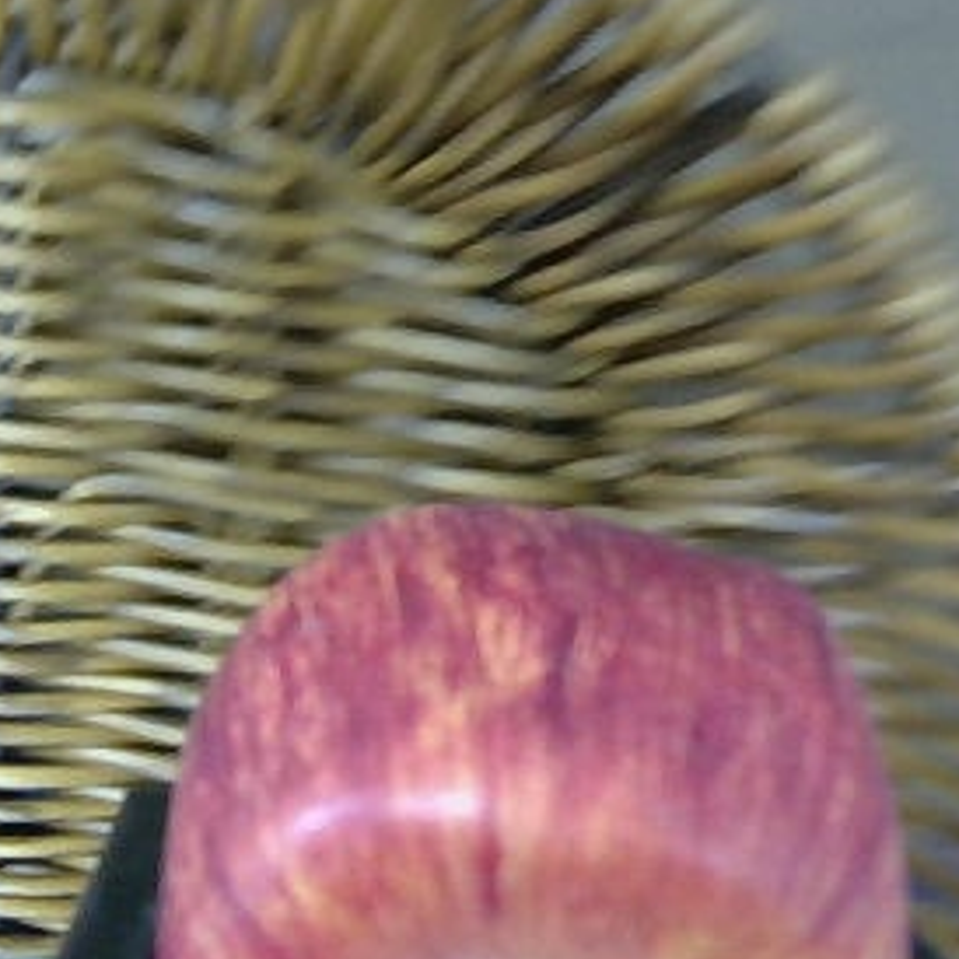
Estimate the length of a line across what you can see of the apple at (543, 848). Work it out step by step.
Real span ~ 5.2 cm
Edges: (166, 848), (901, 848)
Apparent span = 901 - 166 = 735 px
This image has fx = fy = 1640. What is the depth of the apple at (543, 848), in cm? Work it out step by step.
Depth = focal length * real span / apparent span = 1640 * 5.2 / 735 = 11.6 cm
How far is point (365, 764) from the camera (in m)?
0.11
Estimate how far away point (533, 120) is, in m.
0.18
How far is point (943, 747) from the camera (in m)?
0.20
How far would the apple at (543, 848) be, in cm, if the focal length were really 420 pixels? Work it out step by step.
Depth = focal length * real span / apparent span = 420 * 5.2 / 735 = 3.0 cm
